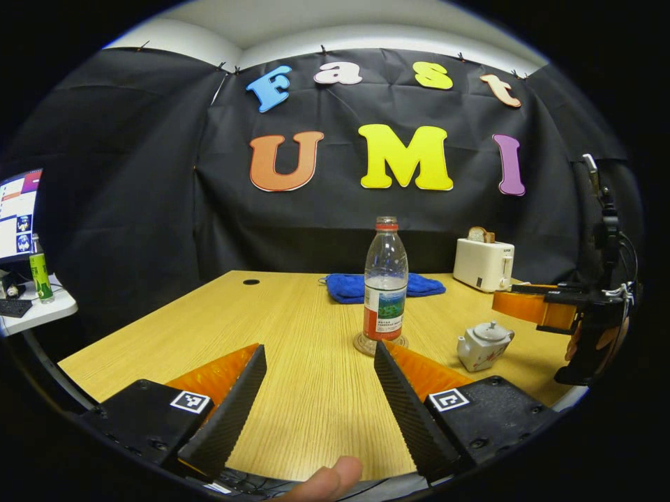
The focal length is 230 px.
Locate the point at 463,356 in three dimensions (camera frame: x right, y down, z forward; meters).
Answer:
(0.181, 0.164, 0.235)

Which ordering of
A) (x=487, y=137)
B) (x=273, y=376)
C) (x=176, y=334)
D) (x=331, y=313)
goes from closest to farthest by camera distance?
(x=273, y=376) < (x=176, y=334) < (x=331, y=313) < (x=487, y=137)

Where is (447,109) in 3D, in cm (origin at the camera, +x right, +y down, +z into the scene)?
(47.5, -66.4, 64.8)

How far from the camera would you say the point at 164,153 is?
548 mm

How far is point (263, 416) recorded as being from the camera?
160 millimetres

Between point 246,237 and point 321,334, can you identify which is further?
point 246,237

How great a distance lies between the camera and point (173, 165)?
0.599m

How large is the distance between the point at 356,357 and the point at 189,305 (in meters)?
0.386

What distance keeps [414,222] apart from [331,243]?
297mm

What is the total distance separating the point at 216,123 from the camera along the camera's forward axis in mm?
708

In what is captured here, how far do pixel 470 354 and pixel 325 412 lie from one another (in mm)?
198

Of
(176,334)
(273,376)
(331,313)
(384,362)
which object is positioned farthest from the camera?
(331,313)

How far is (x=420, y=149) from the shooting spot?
2.243 ft

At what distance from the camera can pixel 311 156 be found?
723 mm

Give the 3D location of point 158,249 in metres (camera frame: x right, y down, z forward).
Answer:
(-0.604, -0.006, 0.583)

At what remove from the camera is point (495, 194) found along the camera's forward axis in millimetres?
657

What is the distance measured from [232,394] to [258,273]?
0.692m

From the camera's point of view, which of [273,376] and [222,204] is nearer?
[273,376]

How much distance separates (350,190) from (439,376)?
701 mm

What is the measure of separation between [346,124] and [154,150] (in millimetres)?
722

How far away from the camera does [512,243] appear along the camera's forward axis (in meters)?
0.679

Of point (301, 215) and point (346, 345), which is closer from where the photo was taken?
point (346, 345)

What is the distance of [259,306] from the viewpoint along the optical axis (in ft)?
1.505
